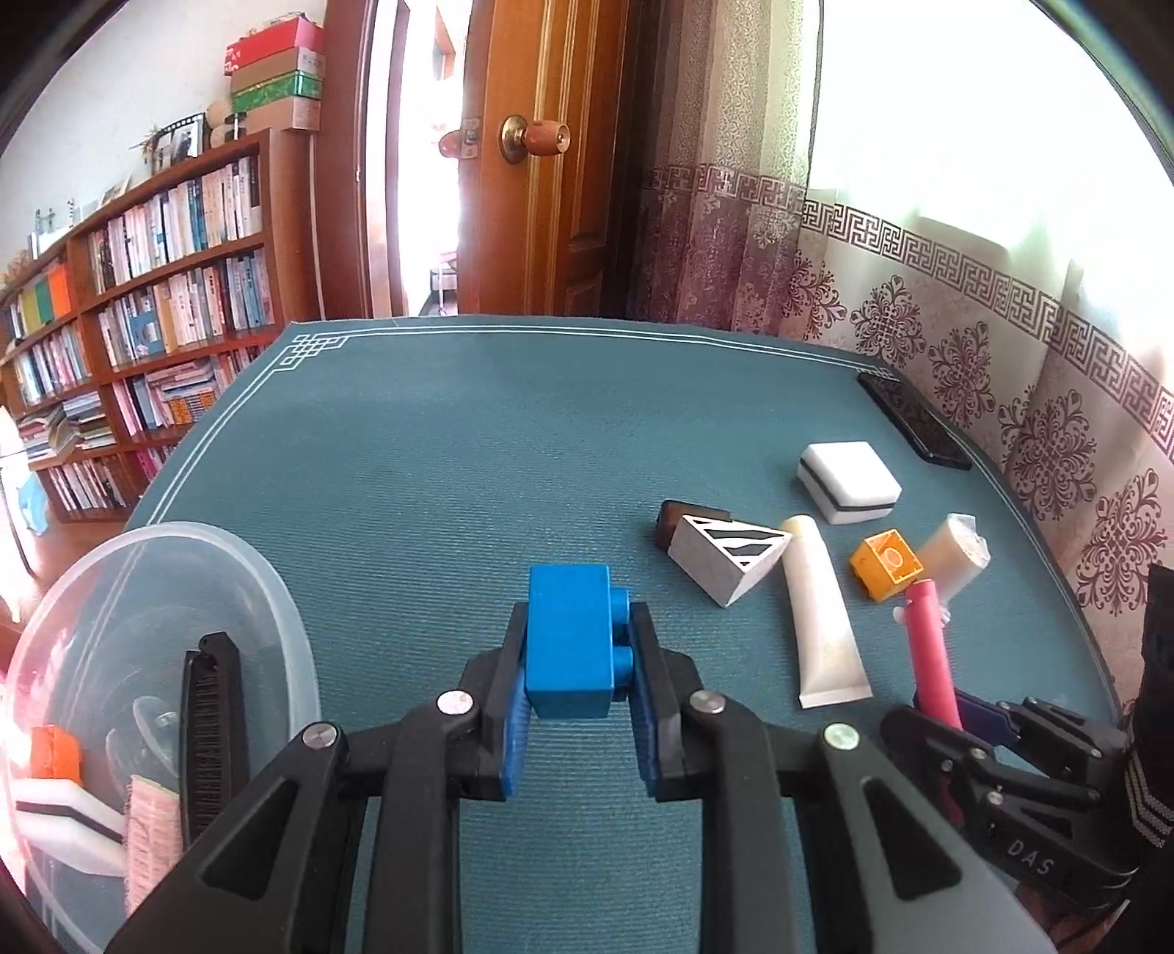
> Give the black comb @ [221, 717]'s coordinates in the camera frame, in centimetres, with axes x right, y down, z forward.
(-13.5, 8.2, 11.6)
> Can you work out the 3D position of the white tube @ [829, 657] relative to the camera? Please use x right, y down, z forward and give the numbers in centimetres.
(11.1, 6.9, 16.8)
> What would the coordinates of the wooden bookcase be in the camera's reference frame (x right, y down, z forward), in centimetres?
(-69.1, -59.1, 80.4)
